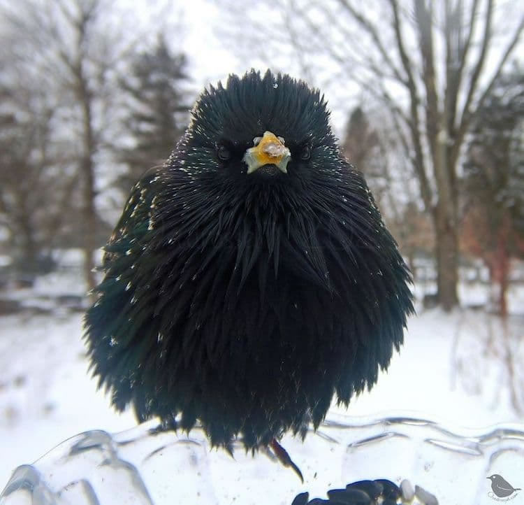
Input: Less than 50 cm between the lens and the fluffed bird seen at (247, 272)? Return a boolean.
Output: true
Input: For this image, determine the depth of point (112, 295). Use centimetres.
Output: 24.6 cm
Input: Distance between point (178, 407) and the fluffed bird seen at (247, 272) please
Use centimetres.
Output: 5.2 cm
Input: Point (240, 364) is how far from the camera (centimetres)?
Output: 21.9 cm
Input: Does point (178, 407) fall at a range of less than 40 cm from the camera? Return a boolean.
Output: true
